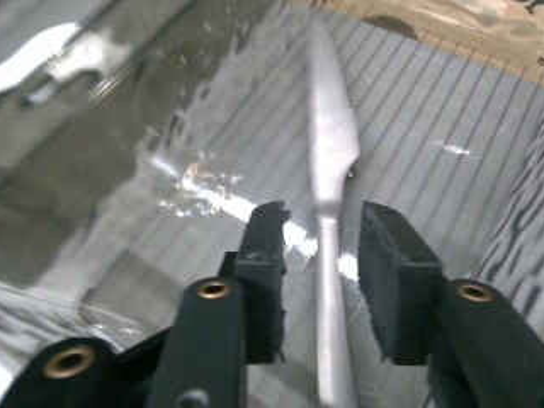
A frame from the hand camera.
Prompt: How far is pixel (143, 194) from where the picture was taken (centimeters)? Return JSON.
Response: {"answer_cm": 19.4}

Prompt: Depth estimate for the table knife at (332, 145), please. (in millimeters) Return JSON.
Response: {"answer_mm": 190}

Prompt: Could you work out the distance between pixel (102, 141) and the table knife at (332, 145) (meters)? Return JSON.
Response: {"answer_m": 0.110}

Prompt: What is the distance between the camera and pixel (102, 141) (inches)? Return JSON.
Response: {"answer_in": 6.7}

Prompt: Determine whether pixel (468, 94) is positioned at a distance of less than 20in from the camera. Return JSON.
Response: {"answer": true}

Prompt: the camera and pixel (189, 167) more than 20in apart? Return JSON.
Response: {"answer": false}

